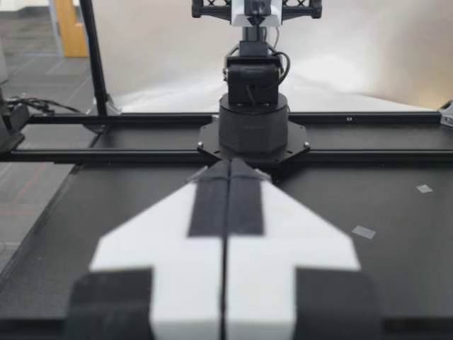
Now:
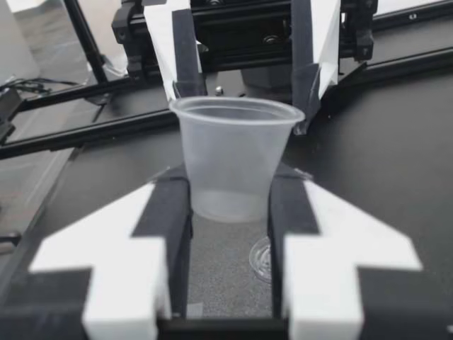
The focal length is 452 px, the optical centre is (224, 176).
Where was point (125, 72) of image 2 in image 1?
[122, 111]
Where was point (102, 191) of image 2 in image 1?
[102, 204]
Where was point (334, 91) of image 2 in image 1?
[284, 162]
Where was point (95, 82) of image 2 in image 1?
[96, 114]
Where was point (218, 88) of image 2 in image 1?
[199, 143]
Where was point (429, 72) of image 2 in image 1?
[351, 164]
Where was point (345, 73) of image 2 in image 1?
[293, 152]
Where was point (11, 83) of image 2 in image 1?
[26, 100]
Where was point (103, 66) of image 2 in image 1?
[106, 103]
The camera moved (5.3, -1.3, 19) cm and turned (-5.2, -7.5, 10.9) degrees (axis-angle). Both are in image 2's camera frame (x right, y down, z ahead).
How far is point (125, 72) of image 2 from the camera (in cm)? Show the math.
Match in image 1: (122, 111)
Lens distortion: small
Without the rotation = (122, 111) rotated by (5.2, 7.5, -10.9) degrees = (167, 86)
Parallax in x = 167 - 125 = 42 px
Pixels from centre = 167 - 224 = -57 px
Depth = (focal length * move right - pixels from centre * move ahead) / parallax = (452 * 5.3 - (-57) * 19) / 42 = (2395.6 - (-1083)) / 42 = 3478.6 / 42 = 82.8 cm
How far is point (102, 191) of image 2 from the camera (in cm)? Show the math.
Match in image 1: (102, 204)
Lens distortion: small
Without the rotation = (102, 204) rotated by (5.2, 7.5, -10.9) degrees = (167, 179)
Parallax in x = 167 - 102 = 65 px
Pixels from centre = 167 - 224 = -57 px
Depth = (focal length * move right - pixels from centre * move ahead) / parallax = (452 * 5.3 - (-57) * 19) / 65 = (2395.6 - (-1083)) / 65 = 3478.6 / 65 = 53.5 cm
